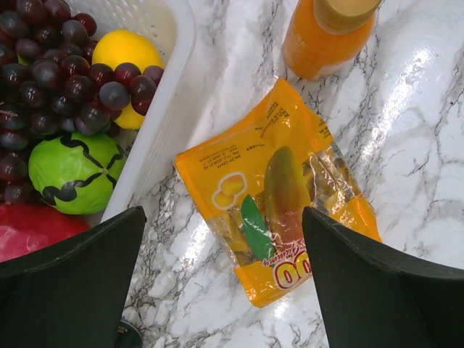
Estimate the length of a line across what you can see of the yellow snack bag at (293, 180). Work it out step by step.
Actual size ≈ 13.2 cm
Edges: (210, 227), (341, 154)
Apparent size = √((341 − 210)² + (227 − 154)²) = 150 px
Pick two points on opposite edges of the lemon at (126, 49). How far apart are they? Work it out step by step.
Actual size ≈ 5.2 cm
Edges: (95, 46), (158, 53)
Apparent size = √((158 − 95)² + (53 − 46)²) = 63 px
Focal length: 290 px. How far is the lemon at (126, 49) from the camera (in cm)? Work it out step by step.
Depth = focal length × actual size / apparent size = 290 × 5.2 / 63 = 23.9 cm
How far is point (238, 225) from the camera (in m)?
0.233
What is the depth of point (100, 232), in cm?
10.7
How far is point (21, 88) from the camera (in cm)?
20.8
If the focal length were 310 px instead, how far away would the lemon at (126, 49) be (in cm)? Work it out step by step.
Depth = focal length × actual size / apparent size = 310 × 5.2 / 63 = 25.6 cm
